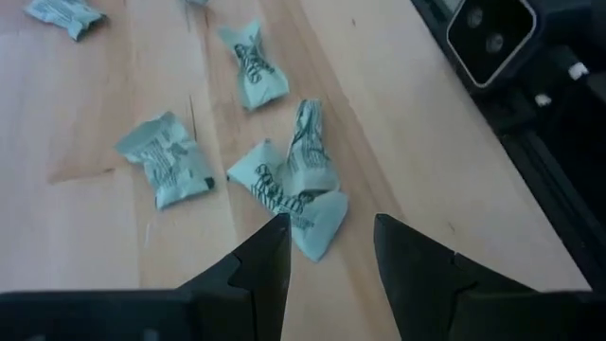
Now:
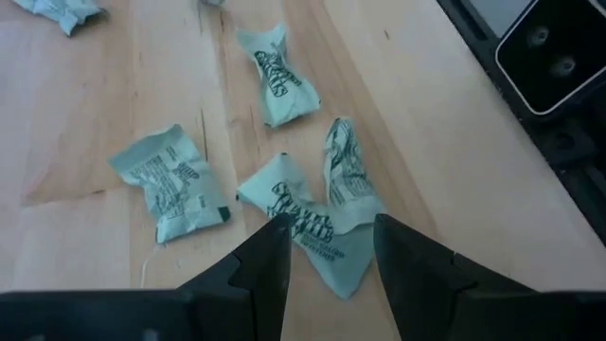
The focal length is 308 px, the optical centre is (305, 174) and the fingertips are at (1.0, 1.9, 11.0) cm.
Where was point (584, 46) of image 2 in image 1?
[509, 24]
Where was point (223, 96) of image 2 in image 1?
[208, 84]
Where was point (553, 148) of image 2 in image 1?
[496, 116]
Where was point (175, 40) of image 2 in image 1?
[166, 38]
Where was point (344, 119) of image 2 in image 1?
[309, 101]
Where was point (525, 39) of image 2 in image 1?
[466, 19]
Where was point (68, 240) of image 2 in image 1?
[86, 209]
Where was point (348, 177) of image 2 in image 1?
[306, 150]
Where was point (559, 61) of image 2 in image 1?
[492, 37]
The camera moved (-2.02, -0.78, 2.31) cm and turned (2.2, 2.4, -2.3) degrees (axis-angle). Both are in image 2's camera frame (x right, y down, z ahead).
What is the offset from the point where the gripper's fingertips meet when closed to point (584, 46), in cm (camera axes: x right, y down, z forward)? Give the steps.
Match in image 1: (509, 24)
Lens distortion: small
With the camera's turn undone = (509, 24) rotated by (-2.2, -2.4, 2.3) degrees = (493, 50)
Parallax in x = 493 - 584 = -91 px
Pixels from centre = 493 - 305 = 188 px
Depth = (focal length * move right - pixels from centre * move ahead) / parallax = (308 * (-2.02) - 188 * 2.31) / (-91) = (-622.16 - 434.28) / (-91) = -1056.44 / (-91) = 11.6 cm
Right of the camera = (x - centre x) * depth / focal length = (584 - 305) * 11.6 / 308 = 10.5 cm
Down from the camera = (y - centre y) * depth / focal length = (46 - 174) * 11.6 / 308 = -4.8 cm
From the fingertips = (right, down, depth) - fingertips = (10.5, -4.8, 11.6) - (1.0, 1.9, 11.0) = (9.5, -6.7, 0.6) cm
Between the fingers? no
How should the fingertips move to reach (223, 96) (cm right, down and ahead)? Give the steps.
Match in image 1: (208, 84)
Lens distortion: small
With the camera's turn undone = (208, 84) rotated by (-2.2, -2.4, 2.3) degrees = (198, 91)
Parallax in x = 198 - 223 = -25 px
Pixels from centre = 198 - 305 = -107 px
Depth = (focal length * move right - pixels from centre * move ahead) / parallax = (308 * (-2.02) - (-107) * 2.31) / (-25) = (-622.16 - (-247.17)) / (-25) = -374.99 / (-25) = 15.0 cm
Right of the camera = (x - centre x) * depth / focal length = (223 - 305) * 15.0 / 308 = -4.0 cm
Down from the camera = (y - centre y) * depth / focal length = (96 - 174) * 15.0 / 308 = -3.8 cm
From the fingertips = (right, down, depth) - fingertips = (-4.0, -3.8, 15.0) - (1.0, 1.9, 11.0) = (-5.0, -5.7, 4.0) cm
Between the fingers? no
